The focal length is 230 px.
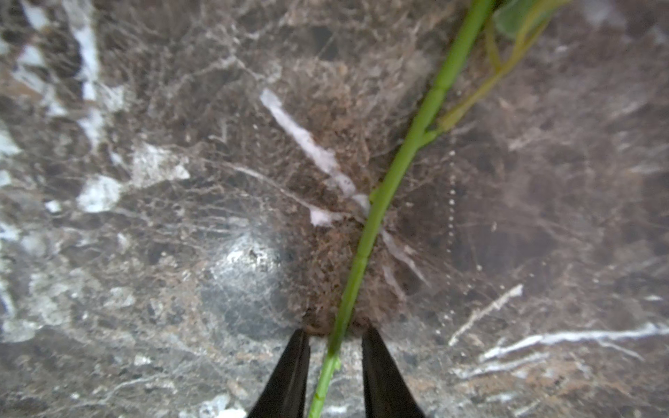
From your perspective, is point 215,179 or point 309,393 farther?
point 309,393

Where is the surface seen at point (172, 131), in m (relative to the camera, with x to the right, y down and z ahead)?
(-0.052, -0.024, 0.077)

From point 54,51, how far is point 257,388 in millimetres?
139

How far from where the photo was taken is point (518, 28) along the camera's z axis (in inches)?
2.67

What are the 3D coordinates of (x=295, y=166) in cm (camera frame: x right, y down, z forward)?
(-1.2, -1.4, 8.0)

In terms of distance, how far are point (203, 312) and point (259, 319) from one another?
2.4 centimetres

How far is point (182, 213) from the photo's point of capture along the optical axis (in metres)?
0.085

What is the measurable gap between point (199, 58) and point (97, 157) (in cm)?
4.9

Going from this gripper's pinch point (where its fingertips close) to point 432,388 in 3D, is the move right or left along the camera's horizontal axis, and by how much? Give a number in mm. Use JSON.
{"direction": "right", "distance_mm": 47}

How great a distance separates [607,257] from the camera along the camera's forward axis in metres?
0.090

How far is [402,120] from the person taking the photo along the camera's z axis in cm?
7.5

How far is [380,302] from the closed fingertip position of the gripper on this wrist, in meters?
0.025

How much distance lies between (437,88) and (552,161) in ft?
0.153

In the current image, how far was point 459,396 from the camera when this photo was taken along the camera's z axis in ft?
0.367

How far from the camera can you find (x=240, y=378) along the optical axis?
4.30 inches

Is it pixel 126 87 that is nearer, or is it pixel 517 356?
pixel 126 87

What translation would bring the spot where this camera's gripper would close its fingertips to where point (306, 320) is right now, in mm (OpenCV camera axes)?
(-11, -7, 4)

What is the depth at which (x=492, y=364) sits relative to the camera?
106mm

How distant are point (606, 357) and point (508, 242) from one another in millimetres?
77

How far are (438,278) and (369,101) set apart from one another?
6.7 centimetres

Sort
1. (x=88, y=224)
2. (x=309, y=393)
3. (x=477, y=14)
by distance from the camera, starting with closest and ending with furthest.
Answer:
(x=477, y=14) → (x=88, y=224) → (x=309, y=393)

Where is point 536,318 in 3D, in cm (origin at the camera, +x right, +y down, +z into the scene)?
(8.6, 4.3, 9.8)

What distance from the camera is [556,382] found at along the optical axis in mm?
109

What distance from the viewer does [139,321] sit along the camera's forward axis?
10.0cm

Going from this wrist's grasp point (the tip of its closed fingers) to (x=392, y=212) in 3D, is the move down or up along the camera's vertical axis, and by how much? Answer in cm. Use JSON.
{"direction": "up", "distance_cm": 5.0}

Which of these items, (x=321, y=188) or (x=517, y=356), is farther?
(x=517, y=356)

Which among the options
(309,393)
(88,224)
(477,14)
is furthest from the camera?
(309,393)
